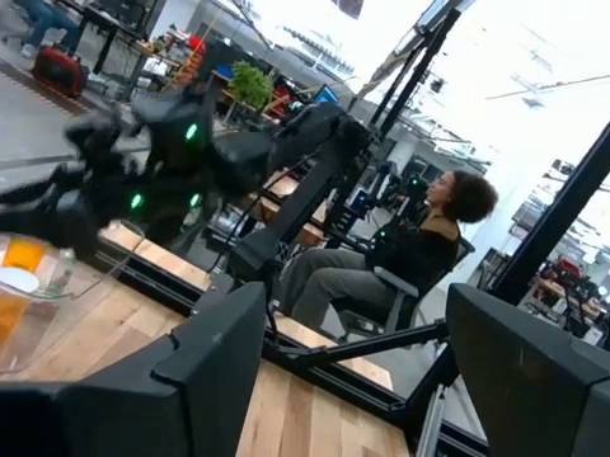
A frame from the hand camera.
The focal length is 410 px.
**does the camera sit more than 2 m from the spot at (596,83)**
Yep

